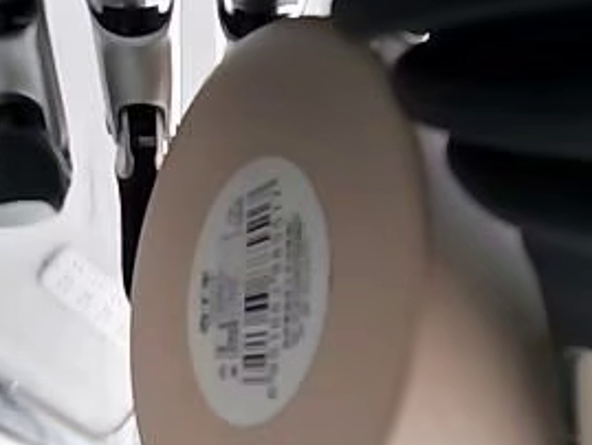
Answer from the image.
Q: What's the distance to the spot at pixel <307, 236> from the camera position?
A: 9.0 cm.
Q: What depth would a depth sensor at the camera report for the spot at pixel <408, 437>?
A: 7.6 cm.
Q: I want the one farther from the camera, the spot at pixel <434, 23> or the spot at pixel <5, 250>.
A: The spot at pixel <5, 250>.
Q: Tell me how far into the scene the spot at pixel <238, 120> sits, measured from the camera.
A: 10.8 cm.
Q: is the camera less than 4 cm away from the spot at pixel <370, 95>
(Y/N)
A: N.
Q: Taking depth into account, what's the distance between the spot at pixel <434, 23> and the spot at pixel <370, 95>?
A: 2.0 cm.
